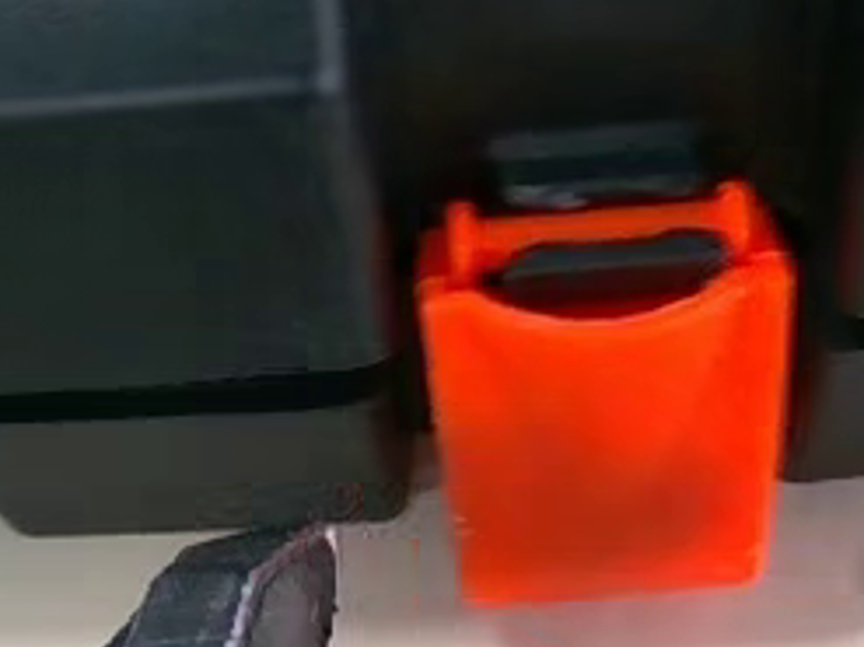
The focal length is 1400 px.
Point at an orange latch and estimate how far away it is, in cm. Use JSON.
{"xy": [606, 347], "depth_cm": 9.6}
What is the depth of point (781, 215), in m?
0.102
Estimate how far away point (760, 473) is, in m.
0.107
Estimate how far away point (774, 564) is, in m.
0.131
